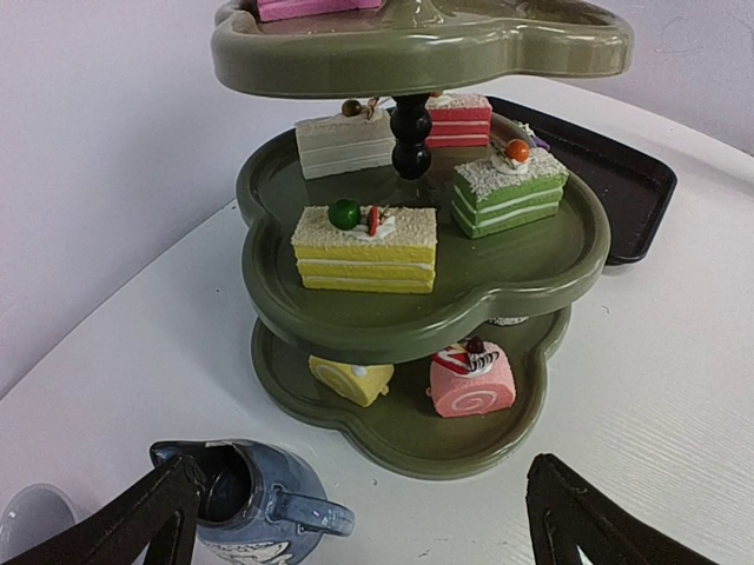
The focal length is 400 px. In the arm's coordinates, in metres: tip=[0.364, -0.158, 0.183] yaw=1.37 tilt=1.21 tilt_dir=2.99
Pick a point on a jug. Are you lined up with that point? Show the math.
Jug: pixel (265, 511)
Spot straight below the gripper: (403, 547)
Error right in the image: about -0.068 m
Error up in the image: about 0.012 m
Image right, in the arm's axes = (cos(yaw), sin(yaw)) = (cos(1.37), sin(1.37)) = (0.199, 0.980)
Image up, in the arm's axes = (-sin(yaw), cos(yaw)) = (-0.980, 0.199)
Move = error right * image right + error up * image up = -0.068 * (0.199, 0.980) + 0.012 * (-0.980, 0.199) = (-0.025, -0.064) m
Goal = tip + move = (0.364, -0.158) + (-0.025, -0.064) = (0.339, -0.222) m
Distance to move = sqrt((-0.025)^2 + (-0.064)^2) = 0.069 m
Lined up (within 0.02 m)? 0.069 >= 0.02, so no
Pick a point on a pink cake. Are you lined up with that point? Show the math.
Pink cake: pixel (462, 117)
Spot straight below the gripper: (403, 547)
Error right in the image: about 0.068 m
Error up in the image: about 0.244 m
Image right, in the arm's axes = (cos(yaw), sin(yaw)) = (cos(1.37), sin(1.37)) = (0.199, 0.980)
Image up, in the arm's axes = (-sin(yaw), cos(yaw)) = (-0.980, 0.199)
Move = error right * image right + error up * image up = 0.068 * (0.199, 0.980) + 0.244 * (-0.980, 0.199) = (-0.226, 0.115) m
Goal = tip + move = (0.364, -0.158) + (-0.226, 0.115) = (0.138, -0.043) m
Distance to move = sqrt((-0.226)^2 + 0.115^2) = 0.254 m
Lined up (within 0.02 m)? 0.254 >= 0.02, so no
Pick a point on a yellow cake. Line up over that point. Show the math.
Yellow cake: pixel (357, 383)
Spot straight below the gripper: (403, 547)
Error right in the image: about -0.024 m
Error up in the image: about 0.106 m
Image right, in the arm's axes = (cos(yaw), sin(yaw)) = (cos(1.37), sin(1.37)) = (0.199, 0.980)
Image up, in the arm's axes = (-sin(yaw), cos(yaw)) = (-0.980, 0.199)
Move = error right * image right + error up * image up = -0.024 * (0.199, 0.980) + 0.106 * (-0.980, 0.199) = (-0.109, -0.002) m
Goal = tip + move = (0.364, -0.158) + (-0.109, -0.002) = (0.255, -0.160) m
Distance to move = sqrt((-0.109)^2 + (-0.002)^2) = 0.109 m
Lined up before the move (within 0.02 m)? 0.109 >= 0.02, so no
